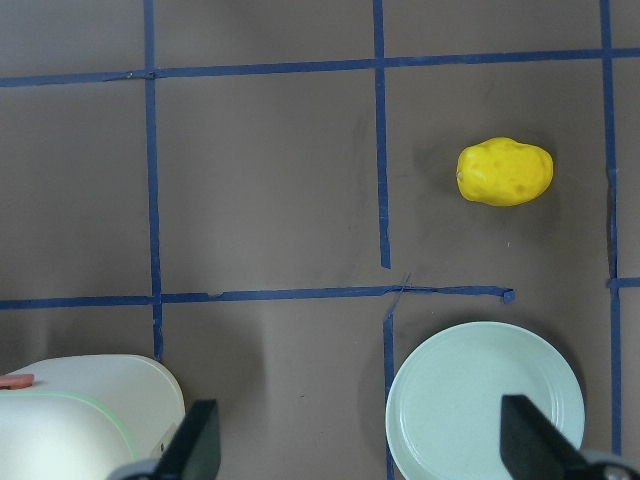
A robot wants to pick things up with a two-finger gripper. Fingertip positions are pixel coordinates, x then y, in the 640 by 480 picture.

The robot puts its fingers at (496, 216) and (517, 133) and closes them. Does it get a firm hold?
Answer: Yes

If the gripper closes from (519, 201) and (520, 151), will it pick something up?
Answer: No

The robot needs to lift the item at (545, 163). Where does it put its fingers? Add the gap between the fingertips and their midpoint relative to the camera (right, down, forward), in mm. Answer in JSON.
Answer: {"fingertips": [[491, 215], [509, 131]], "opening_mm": 86, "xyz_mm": [173, -63, 458]}

